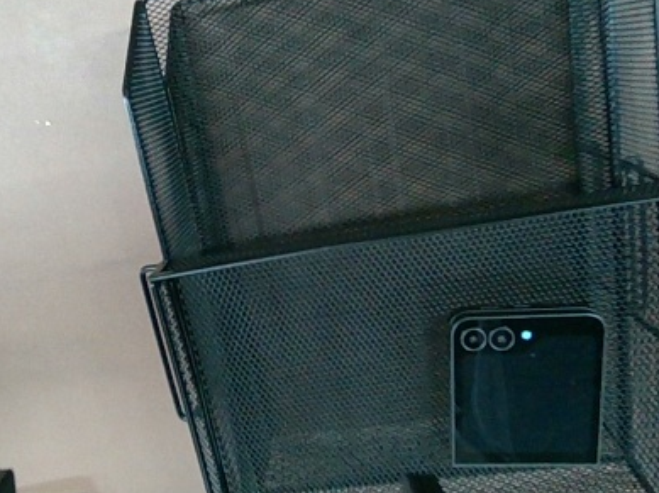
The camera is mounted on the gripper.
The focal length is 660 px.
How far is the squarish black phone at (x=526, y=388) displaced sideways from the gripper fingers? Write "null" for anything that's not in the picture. I'd say 5.6 in right.
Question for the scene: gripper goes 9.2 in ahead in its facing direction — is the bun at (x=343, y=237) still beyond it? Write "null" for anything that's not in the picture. null
